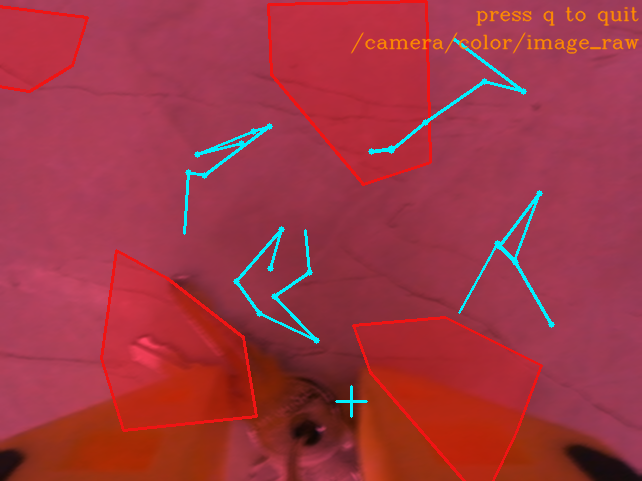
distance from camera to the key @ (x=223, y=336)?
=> roughly 3.6 in
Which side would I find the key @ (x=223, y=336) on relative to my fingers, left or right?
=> left
